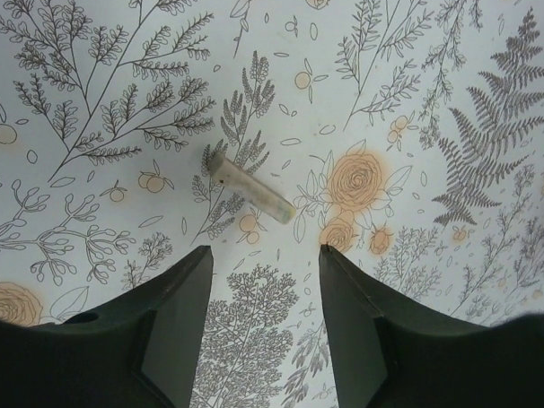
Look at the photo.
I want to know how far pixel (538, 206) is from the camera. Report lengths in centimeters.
about 31.6 centimeters

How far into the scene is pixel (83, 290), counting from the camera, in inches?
about 7.7 inches

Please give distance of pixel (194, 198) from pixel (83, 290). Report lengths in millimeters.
about 81 millimeters

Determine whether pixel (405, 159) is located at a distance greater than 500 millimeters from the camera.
no

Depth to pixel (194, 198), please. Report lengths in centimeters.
about 20.0 centimeters

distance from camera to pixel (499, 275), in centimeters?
about 33.4 centimeters

